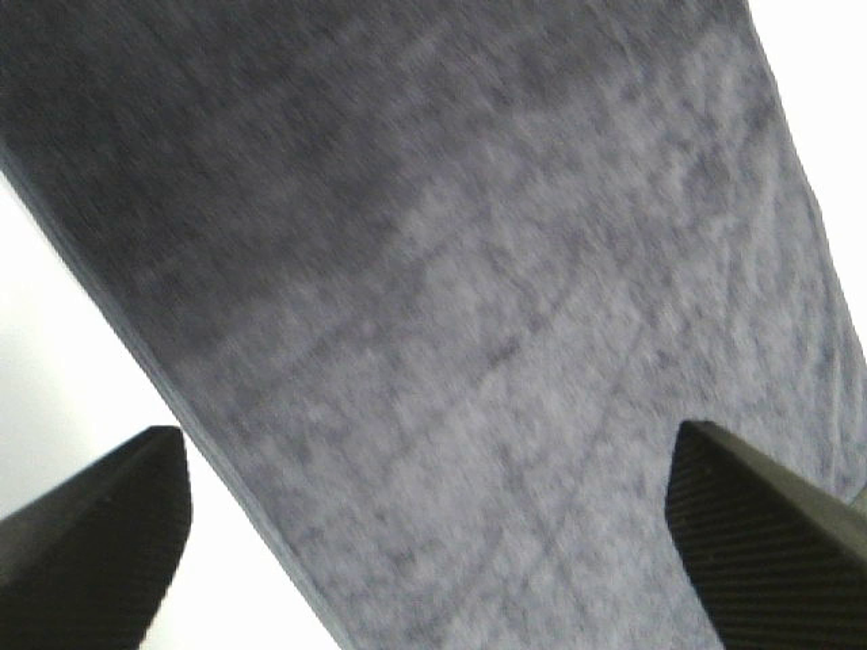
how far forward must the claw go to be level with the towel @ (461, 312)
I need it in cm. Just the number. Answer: 15.3
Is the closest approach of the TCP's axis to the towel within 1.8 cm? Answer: No
